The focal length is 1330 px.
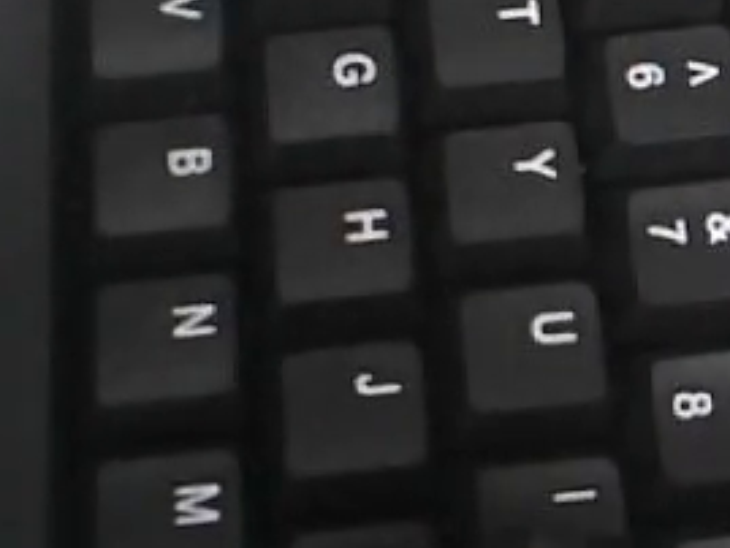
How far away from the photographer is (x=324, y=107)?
15.0cm

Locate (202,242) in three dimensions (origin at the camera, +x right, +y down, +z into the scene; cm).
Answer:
(-1.7, -0.3, 14.7)

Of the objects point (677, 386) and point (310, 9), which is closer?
point (677, 386)

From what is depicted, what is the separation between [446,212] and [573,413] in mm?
26

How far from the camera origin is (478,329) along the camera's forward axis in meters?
0.138

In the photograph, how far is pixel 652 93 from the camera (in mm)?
144

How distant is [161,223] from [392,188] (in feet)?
0.081

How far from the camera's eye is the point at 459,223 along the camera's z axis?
142 mm

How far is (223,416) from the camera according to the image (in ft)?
0.458

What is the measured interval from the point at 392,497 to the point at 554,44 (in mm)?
53

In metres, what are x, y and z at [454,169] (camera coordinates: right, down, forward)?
(0.010, -0.011, 0.145)

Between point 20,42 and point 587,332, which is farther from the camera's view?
point 20,42

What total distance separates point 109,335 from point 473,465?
4.0cm

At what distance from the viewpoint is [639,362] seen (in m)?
0.135

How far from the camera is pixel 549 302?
13.8 centimetres

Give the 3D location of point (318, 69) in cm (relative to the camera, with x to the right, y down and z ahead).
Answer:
(-0.5, -2.3, 15.1)

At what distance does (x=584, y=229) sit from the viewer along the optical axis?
14.1cm

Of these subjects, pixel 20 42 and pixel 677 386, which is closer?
pixel 677 386

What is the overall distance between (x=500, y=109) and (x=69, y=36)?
50mm

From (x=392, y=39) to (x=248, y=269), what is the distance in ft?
0.100

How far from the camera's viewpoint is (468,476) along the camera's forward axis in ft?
0.440
